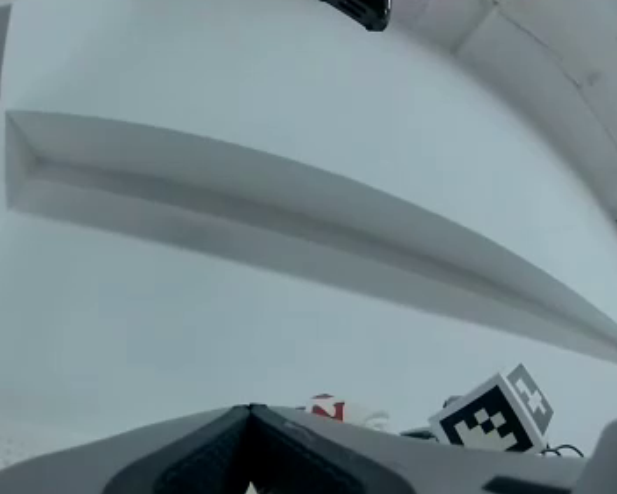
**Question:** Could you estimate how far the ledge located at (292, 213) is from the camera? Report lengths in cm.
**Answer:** Roughly 61.6 centimeters.

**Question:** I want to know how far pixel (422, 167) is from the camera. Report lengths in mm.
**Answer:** I'd say 621 millimeters.

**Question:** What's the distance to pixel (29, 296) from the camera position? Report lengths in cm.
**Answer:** 31.3 centimeters or so.

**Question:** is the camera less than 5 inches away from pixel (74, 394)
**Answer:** no

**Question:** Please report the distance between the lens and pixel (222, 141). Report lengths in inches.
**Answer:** 17.2 inches, roughly.

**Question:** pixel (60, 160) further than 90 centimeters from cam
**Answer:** no

